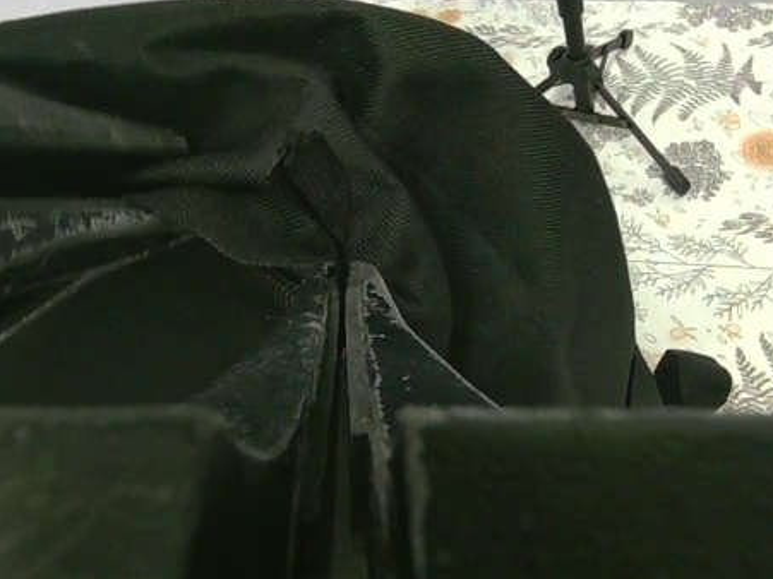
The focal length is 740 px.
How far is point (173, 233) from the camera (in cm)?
17.1
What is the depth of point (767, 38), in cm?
63.5
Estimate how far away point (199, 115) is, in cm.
17.7
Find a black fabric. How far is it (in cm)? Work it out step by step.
Location: (257, 72)
Endpoints: (260, 266), (395, 10)
Span in the image = √((395 − 260)² + (266 − 10)²) = 289 px
Physical span ≈ 6.7 cm
Distance = focal length × physical span ÷ span in the image = 740 × 6.7 ÷ 289 = 17.2 cm
